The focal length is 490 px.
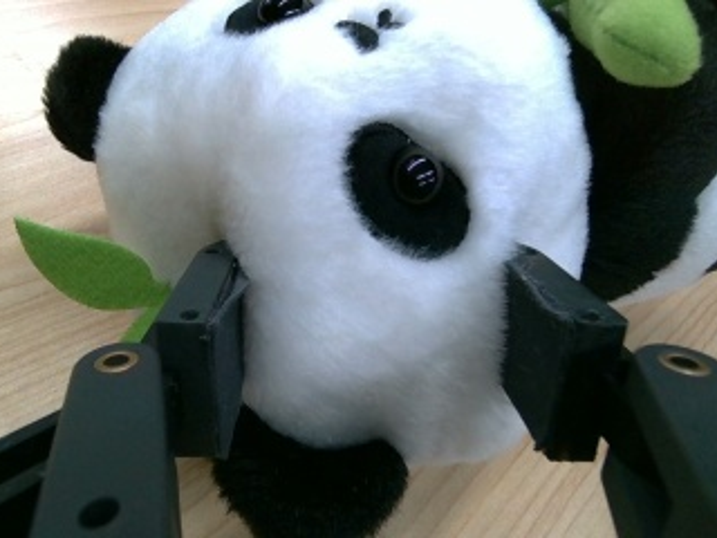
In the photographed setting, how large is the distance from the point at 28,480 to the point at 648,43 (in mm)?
129

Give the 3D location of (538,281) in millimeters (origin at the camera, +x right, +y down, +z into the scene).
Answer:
(28, 2, 80)

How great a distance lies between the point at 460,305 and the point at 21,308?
0.422 feet

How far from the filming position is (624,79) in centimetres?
10.1

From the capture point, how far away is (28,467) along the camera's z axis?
62mm

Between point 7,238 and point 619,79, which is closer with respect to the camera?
point 619,79

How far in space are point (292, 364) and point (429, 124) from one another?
0.152 feet

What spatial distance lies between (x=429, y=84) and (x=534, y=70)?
2.0 centimetres

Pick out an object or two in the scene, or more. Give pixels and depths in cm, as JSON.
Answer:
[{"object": "green felt leaf", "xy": [84, 263], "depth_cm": 10.6}]

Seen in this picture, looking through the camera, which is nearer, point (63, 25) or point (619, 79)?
point (619, 79)

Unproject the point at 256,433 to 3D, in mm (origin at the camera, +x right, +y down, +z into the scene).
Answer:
(-19, 31, 90)

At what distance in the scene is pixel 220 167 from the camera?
8.5 centimetres

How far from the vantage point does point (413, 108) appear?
0.08 m

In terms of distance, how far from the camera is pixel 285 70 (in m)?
0.08

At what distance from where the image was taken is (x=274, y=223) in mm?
80

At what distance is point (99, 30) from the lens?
219 mm

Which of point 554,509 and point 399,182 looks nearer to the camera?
point 399,182

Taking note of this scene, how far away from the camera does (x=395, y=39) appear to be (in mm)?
82
